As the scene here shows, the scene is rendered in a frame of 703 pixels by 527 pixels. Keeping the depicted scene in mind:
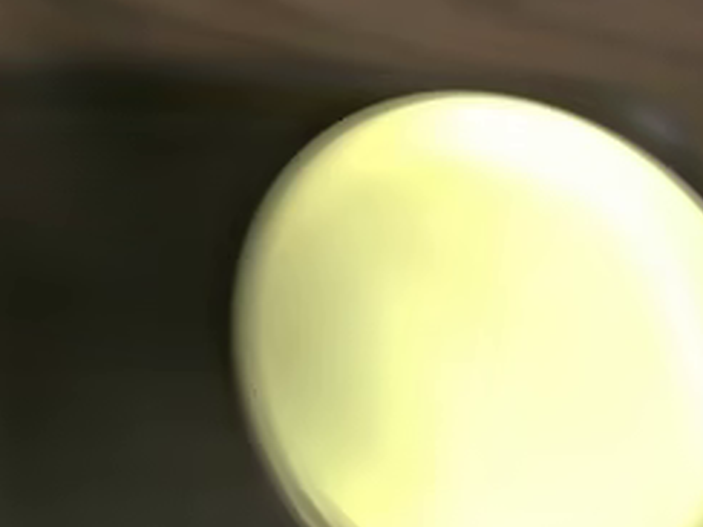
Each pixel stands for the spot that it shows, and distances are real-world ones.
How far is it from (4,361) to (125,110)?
97mm

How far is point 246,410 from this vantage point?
289 mm

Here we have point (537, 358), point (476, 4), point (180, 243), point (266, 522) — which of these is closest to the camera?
point (266, 522)

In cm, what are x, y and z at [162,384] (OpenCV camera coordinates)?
(-5.8, 3.7, 28.3)

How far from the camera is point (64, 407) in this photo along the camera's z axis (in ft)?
0.884

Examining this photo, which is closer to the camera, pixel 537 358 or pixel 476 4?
pixel 537 358

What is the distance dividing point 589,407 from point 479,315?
4.8 cm

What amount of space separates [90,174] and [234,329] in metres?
0.070

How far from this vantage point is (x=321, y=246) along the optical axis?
0.320 metres

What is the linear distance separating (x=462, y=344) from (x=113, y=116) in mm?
140

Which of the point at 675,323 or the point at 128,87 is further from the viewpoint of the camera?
the point at 675,323

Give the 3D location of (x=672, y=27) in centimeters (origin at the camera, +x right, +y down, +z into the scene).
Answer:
(12.4, -9.3, 41.7)

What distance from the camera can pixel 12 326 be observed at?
0.895 feet

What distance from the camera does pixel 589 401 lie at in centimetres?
33.3

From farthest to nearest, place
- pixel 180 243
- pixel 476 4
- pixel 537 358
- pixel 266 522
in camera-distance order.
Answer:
pixel 476 4 > pixel 537 358 > pixel 180 243 > pixel 266 522

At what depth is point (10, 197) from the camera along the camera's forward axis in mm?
288

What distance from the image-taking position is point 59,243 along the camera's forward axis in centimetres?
28.8

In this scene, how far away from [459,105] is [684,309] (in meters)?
0.107

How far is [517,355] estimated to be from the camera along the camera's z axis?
331 millimetres

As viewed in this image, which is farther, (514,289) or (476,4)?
(476,4)

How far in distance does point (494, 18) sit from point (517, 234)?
0.300 ft

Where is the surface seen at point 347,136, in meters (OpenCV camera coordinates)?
(-0.003, -0.043, 0.335)

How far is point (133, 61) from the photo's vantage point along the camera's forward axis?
0.323 meters
